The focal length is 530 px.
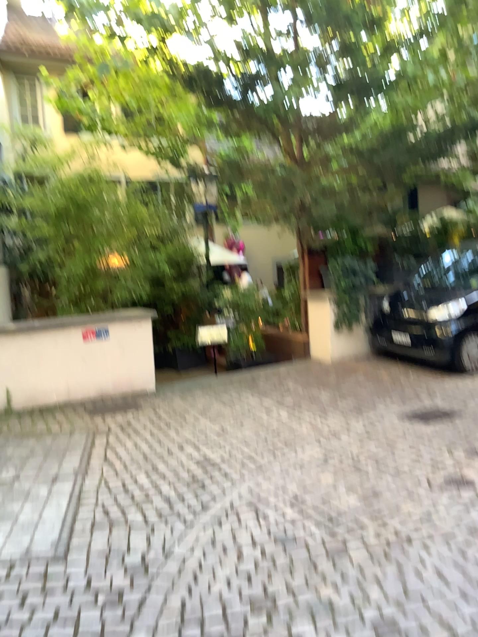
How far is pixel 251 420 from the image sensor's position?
467 centimetres

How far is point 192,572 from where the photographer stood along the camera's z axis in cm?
250

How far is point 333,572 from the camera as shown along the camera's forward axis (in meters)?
2.44

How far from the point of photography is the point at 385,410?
15.5 ft

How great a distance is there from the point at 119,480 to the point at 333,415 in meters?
2.00

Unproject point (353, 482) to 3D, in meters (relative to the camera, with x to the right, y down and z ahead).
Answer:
(0.74, 1.09, 3.39)

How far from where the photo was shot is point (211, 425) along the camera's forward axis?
4.58 meters

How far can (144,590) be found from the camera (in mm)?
2369

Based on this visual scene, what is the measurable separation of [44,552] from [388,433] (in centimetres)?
263

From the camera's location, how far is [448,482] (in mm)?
3375

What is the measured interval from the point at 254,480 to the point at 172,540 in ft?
2.70

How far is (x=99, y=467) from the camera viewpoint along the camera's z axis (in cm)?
374

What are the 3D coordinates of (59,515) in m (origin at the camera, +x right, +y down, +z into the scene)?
(-1.03, 1.18, 3.09)

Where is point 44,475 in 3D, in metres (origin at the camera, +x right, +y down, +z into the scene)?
(-1.33, 1.13, 3.67)

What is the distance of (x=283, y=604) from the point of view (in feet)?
7.18
